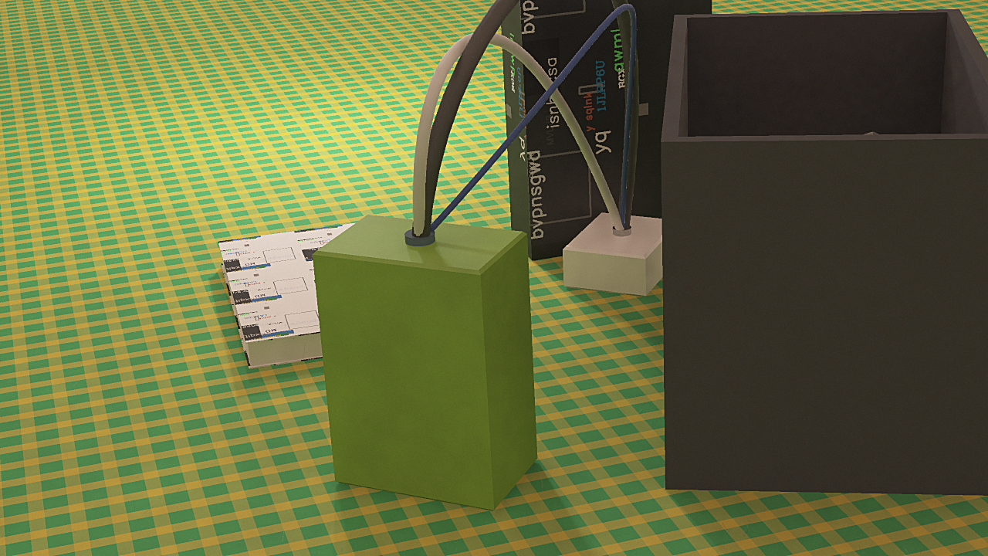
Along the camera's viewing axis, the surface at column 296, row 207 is 58.7in out.
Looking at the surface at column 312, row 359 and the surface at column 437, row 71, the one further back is the surface at column 312, row 359.
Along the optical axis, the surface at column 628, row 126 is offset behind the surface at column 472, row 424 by 9.3in.
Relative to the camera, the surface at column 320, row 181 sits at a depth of 61.3in.
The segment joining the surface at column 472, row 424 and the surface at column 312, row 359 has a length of 10.3in.
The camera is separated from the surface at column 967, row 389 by 36.7in.
